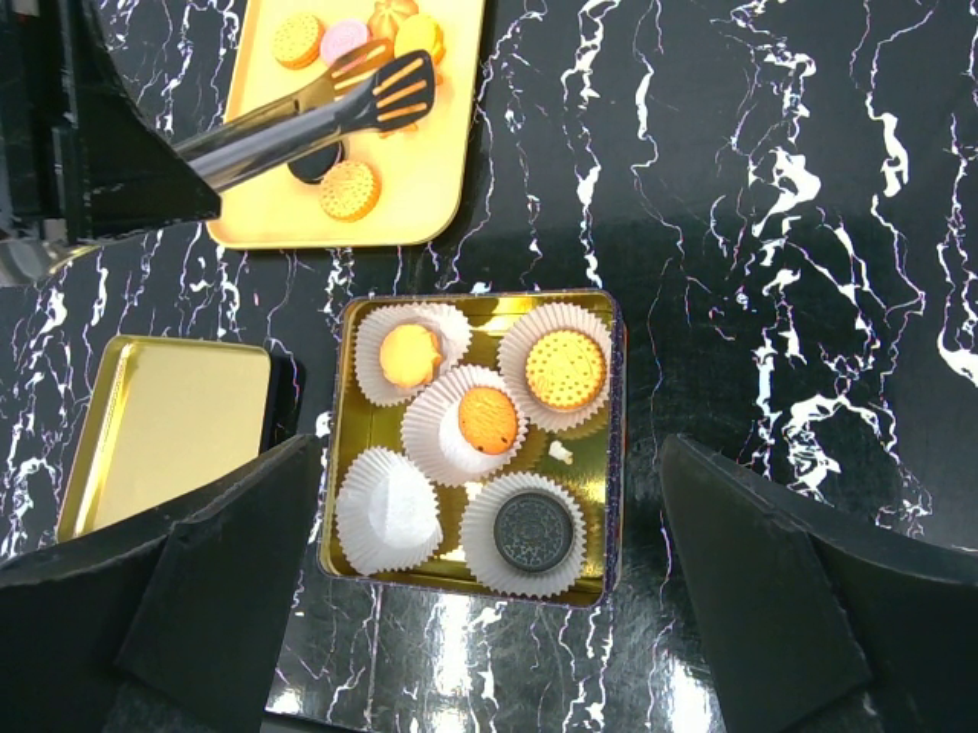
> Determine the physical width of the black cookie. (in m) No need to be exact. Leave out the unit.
0.05
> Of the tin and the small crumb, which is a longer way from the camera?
small crumb
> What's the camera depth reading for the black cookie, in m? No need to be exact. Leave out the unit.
0.35
